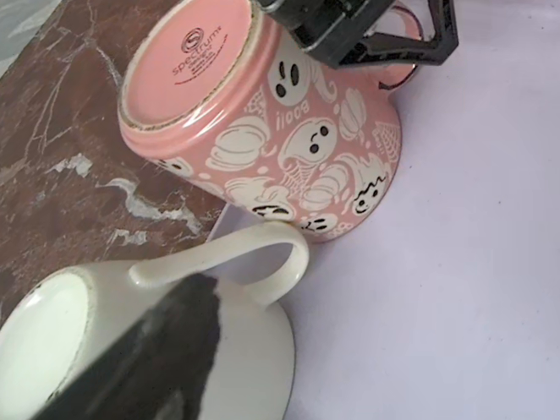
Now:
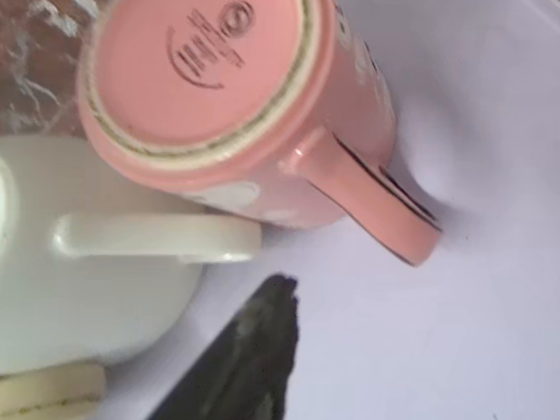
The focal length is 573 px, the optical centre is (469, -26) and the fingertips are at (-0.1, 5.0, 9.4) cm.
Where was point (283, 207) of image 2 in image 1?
[309, 192]
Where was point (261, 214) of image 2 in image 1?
[295, 207]
